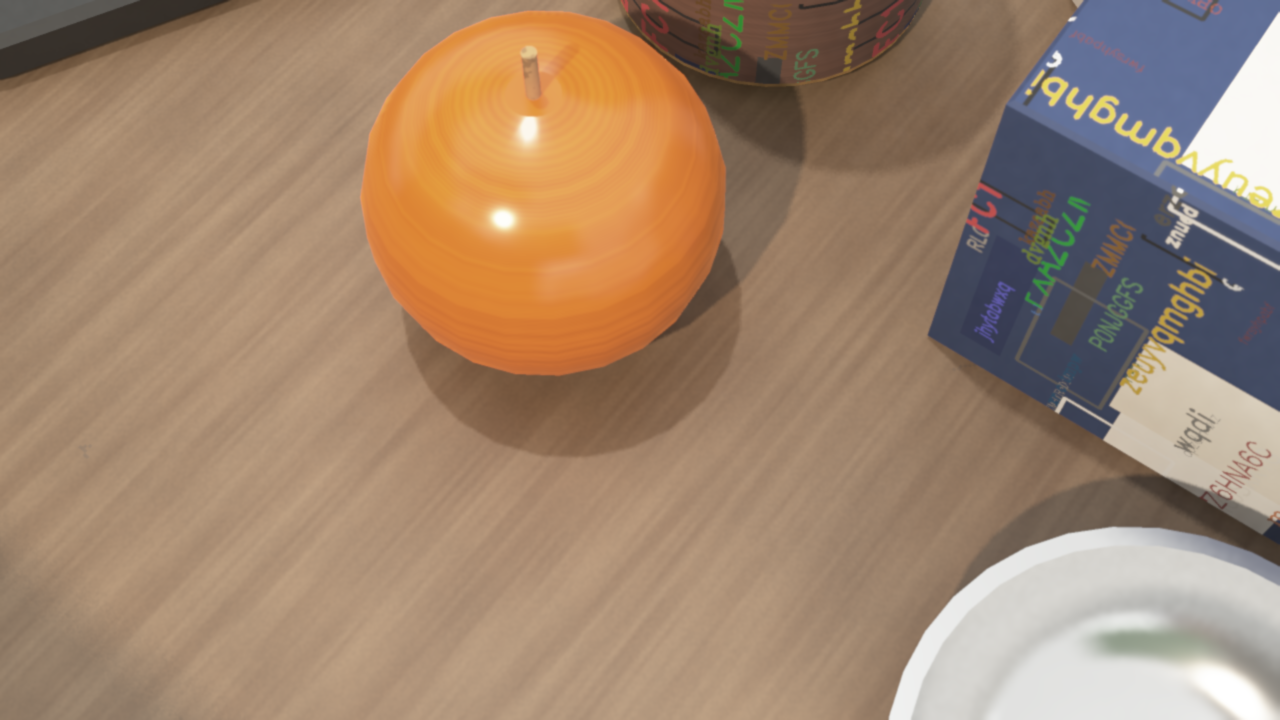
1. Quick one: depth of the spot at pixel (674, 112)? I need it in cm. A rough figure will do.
25
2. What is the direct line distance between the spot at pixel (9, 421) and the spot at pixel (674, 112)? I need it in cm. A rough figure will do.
13
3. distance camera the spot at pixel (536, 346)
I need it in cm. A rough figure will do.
25
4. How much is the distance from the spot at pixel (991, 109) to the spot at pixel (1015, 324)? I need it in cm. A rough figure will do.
6
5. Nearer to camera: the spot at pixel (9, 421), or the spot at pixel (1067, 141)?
spot at pixel (1067, 141)
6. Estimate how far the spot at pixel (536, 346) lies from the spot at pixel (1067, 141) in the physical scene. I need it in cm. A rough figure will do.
9
